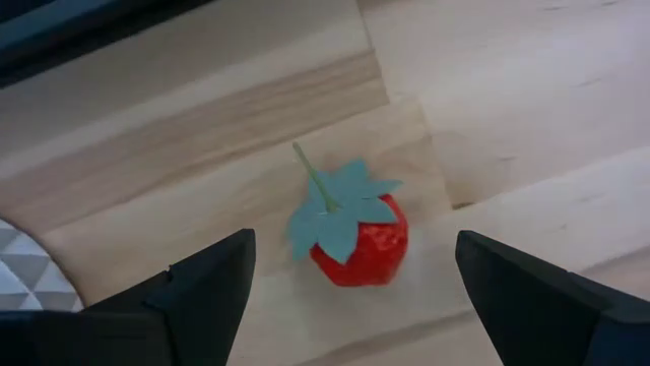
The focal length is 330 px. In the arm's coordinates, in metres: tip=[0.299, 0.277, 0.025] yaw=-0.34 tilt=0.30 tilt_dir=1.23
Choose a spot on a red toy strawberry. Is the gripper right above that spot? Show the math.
Red toy strawberry: at (355, 239)
Spot straight below the gripper: (358, 243)
Error right in the picture ≈ -0.003 m
Error up in the picture ≈ 0.005 m
Picture right, in the arm's axes = (cos(yaw), sin(yaw)) = (cos(-0.34), sin(-0.34)) = (0.943, -0.333)
Picture up, in the arm's axes = (-sin(yaw), cos(yaw)) = (0.333, 0.943)
Move = error right · picture right + error up · picture up = -0.003 · (0.943, -0.333) + 0.005 · (0.333, 0.943) = (-0.001, 0.006) m
New position = tip + move = (0.299, 0.277) + (-0.001, 0.006) = (0.298, 0.283) m
Length of the move = √((-0.001)² + 0.006²) = 0.006 m
Lined up (within 0.02 m)? 0.006 < 0.02, so yes
